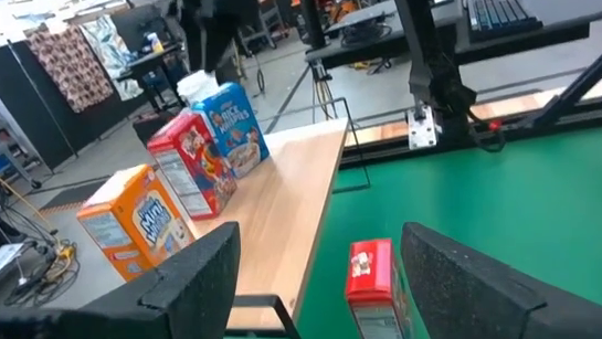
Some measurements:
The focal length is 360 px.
- how much farther pixel x=103, y=272 is than pixel x=571, y=266 (millimeters): 1892
- how much farther pixel x=556, y=175 is than pixel x=471, y=288 (millimeters): 463
- how much farther pixel x=45, y=218 is than pixel x=368, y=168 (millimeters): 2744
- distance pixel x=556, y=175 to pixel x=368, y=168 (millimeters): 305
- pixel x=530, y=96 distance to camera (millimeters): 739
